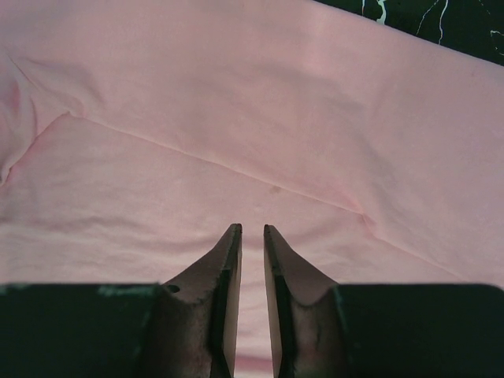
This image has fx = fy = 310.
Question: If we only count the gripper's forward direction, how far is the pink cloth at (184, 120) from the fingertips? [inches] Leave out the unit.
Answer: 4.3

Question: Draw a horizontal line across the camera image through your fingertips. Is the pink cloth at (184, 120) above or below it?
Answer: Above

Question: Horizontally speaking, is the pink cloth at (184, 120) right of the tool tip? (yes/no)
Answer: No

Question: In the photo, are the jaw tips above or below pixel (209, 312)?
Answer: Above

